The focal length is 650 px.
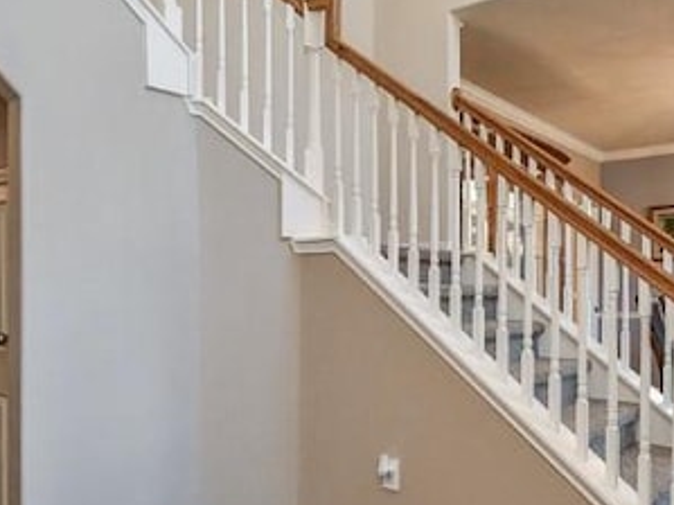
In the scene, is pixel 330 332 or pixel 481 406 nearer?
pixel 481 406

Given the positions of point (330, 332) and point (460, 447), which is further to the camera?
point (330, 332)

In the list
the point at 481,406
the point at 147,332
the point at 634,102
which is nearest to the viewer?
the point at 481,406

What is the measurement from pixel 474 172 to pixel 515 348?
2.85 feet

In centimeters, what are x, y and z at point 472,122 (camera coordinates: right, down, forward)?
(80, -75, 377)

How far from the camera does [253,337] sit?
118 inches

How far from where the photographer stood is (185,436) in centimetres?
293

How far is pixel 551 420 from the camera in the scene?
7.17 ft

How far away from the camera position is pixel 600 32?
398 centimetres

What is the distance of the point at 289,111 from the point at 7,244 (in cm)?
127

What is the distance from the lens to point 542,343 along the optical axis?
3.21 meters

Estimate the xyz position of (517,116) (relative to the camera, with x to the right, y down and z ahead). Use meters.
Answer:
(1.64, -1.22, 5.78)

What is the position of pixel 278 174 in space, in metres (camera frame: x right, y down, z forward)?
(-0.24, -0.34, 2.97)

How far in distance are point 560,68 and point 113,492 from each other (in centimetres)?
393

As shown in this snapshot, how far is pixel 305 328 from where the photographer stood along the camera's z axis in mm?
2981

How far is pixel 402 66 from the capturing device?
4133 mm

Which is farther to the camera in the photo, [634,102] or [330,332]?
[634,102]

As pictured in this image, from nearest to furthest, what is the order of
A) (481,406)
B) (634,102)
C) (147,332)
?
1. (481,406)
2. (147,332)
3. (634,102)

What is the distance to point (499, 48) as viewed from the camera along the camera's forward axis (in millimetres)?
4397

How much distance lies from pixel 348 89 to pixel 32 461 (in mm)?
1989

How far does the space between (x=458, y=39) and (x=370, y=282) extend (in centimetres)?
200

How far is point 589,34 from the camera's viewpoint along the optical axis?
13.2 feet

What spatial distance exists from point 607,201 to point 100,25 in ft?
7.62
